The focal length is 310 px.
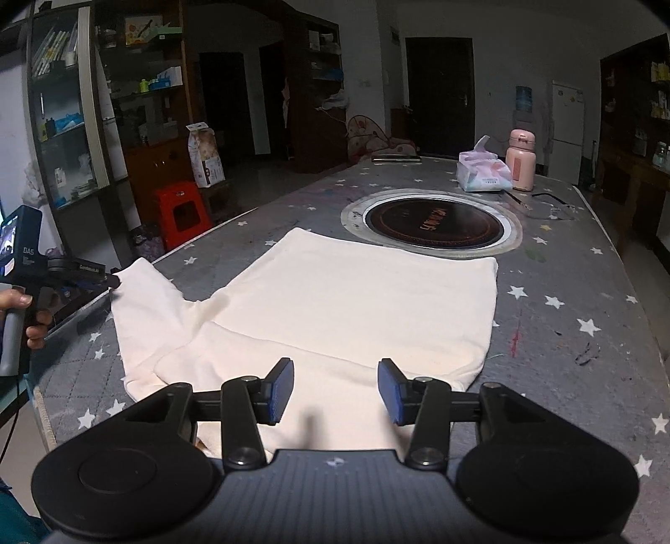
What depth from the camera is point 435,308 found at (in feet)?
0.93

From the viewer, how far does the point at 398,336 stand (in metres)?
0.26

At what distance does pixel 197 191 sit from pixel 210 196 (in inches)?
7.39

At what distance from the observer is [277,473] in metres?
0.05

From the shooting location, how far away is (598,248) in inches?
14.88

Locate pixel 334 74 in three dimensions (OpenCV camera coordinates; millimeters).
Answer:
(3, -2912, 3475)

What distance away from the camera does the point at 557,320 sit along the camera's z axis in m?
0.26

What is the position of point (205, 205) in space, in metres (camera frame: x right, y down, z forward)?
(-0.886, -0.579, 1.961)

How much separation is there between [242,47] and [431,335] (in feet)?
18.23

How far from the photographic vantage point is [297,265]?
373mm

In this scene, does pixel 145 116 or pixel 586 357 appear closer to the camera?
pixel 586 357

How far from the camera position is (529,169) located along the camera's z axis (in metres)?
0.60

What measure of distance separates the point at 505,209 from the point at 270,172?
4030 millimetres

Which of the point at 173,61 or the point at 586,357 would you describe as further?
the point at 173,61

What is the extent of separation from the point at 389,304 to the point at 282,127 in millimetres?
4757

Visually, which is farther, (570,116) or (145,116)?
(570,116)

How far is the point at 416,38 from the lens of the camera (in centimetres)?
347.7

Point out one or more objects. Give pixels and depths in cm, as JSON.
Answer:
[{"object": "tissue pack", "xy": [481, 171], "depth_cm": 59.1}, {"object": "grey star-patterned table", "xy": [586, 293], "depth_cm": 28.7}, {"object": "round inset hotplate", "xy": [431, 221], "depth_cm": 49.4}, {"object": "pink bottle", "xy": [519, 161], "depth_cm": 59.8}]
